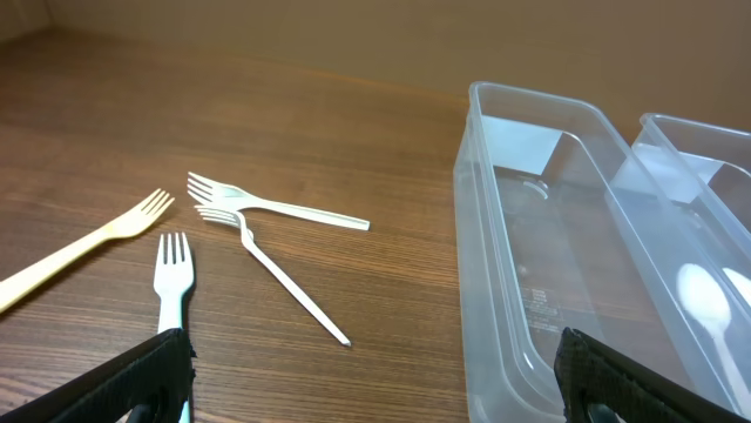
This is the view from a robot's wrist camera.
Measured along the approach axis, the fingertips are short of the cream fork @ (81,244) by 16 cm.
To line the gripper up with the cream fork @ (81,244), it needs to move 21 cm to the left.
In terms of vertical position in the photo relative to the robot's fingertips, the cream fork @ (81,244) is further up.
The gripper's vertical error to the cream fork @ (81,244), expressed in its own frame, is 7 cm down.
